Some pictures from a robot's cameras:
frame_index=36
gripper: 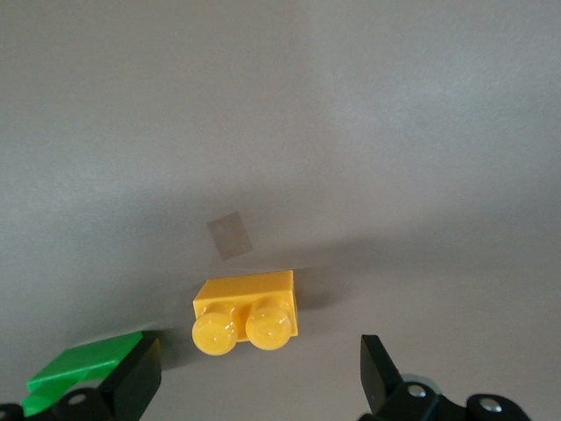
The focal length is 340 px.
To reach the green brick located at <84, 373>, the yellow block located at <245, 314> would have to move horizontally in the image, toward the left.
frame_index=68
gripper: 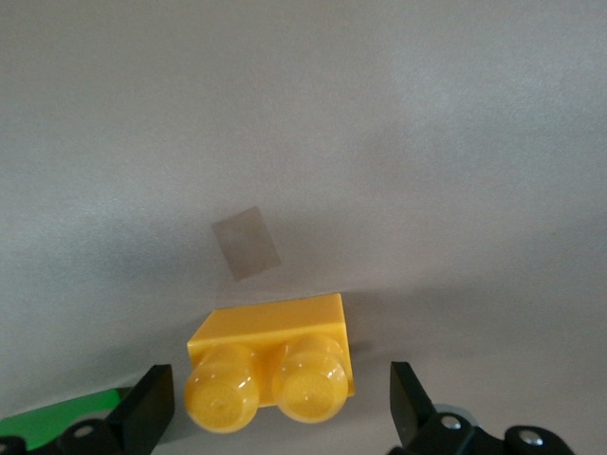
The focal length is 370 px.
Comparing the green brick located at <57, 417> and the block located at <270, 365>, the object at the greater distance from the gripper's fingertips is the green brick.
